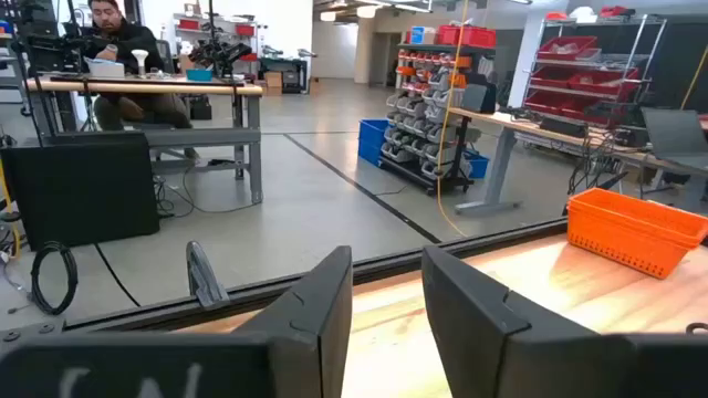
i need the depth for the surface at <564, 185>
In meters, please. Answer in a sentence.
From where the picture was taken, the surface at <564, 185> is about 3.93 meters away.
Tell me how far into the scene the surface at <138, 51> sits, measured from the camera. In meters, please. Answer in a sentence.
From the viewpoint of this photo, the surface at <138, 51> is 2.42 meters away.
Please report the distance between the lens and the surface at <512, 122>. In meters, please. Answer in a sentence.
The z-distance from the camera to the surface at <512, 122> is 2.36 meters.
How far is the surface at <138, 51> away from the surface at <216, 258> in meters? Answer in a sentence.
distance from the surface at <138, 51> to the surface at <216, 258> is roughly 1.57 meters
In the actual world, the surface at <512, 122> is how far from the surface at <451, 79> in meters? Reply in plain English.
Straight-line distance, the surface at <512, 122> to the surface at <451, 79>: 0.66 meters.
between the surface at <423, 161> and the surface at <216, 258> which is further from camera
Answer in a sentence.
Comparing how far the surface at <423, 161> and the surface at <216, 258> are from the camera, the farther is the surface at <423, 161>.
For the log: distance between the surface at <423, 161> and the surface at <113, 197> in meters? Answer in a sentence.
Going straight from the surface at <423, 161> to the surface at <113, 197> covers 2.40 meters.
